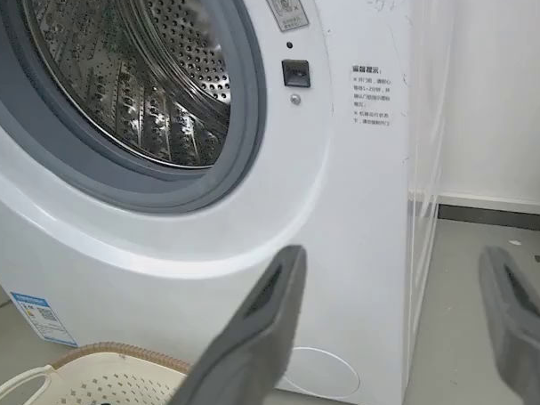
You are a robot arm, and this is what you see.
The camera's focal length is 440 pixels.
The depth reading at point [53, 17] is 617mm.
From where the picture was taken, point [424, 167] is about 509mm away.
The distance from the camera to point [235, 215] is 502mm.
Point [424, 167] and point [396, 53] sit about 225mm from each other.
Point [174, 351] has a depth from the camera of 678mm.
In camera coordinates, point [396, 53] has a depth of 316mm.
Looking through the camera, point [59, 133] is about 597mm away.
